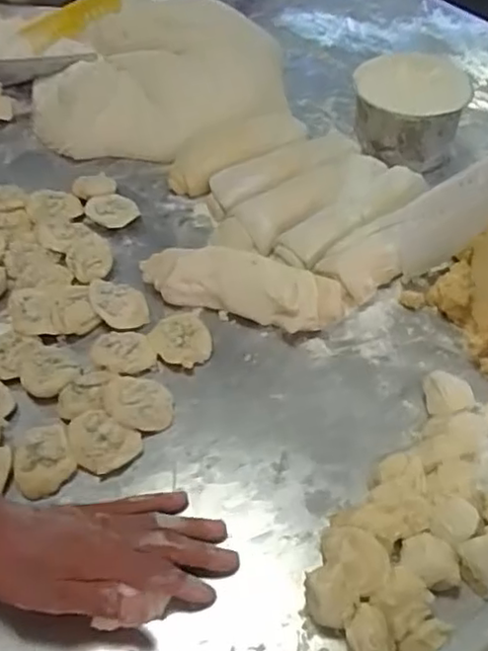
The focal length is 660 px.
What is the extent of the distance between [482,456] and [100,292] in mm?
414

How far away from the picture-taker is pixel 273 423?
619mm

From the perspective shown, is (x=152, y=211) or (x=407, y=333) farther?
(x=152, y=211)

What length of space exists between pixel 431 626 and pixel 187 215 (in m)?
0.539

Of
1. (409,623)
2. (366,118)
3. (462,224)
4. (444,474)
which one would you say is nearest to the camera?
(409,623)

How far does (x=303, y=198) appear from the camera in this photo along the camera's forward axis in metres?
0.776

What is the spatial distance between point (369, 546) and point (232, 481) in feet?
0.449

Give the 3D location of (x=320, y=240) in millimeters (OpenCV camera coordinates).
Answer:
(86, -94, 726)

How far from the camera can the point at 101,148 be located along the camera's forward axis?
950 mm

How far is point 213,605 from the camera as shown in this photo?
0.505 metres

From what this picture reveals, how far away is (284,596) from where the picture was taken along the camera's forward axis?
19.94 inches

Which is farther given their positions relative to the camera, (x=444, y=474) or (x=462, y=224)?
(x=462, y=224)

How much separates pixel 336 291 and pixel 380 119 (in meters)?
0.307

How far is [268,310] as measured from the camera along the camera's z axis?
67.6cm

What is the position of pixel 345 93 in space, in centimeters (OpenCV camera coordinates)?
(15.4, -34.9, 98.7)

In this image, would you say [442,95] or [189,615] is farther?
[442,95]

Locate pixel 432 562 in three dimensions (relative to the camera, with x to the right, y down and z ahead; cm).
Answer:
(14.5, 18.2, 49.3)

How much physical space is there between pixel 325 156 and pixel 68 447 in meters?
0.480

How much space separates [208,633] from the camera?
491 millimetres

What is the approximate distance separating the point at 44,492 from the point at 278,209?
0.404 meters

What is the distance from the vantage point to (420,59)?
0.856 meters

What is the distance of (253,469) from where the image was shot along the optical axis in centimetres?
58.4

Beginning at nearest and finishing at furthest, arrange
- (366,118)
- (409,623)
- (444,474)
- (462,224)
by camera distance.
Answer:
(409,623) < (444,474) < (462,224) < (366,118)
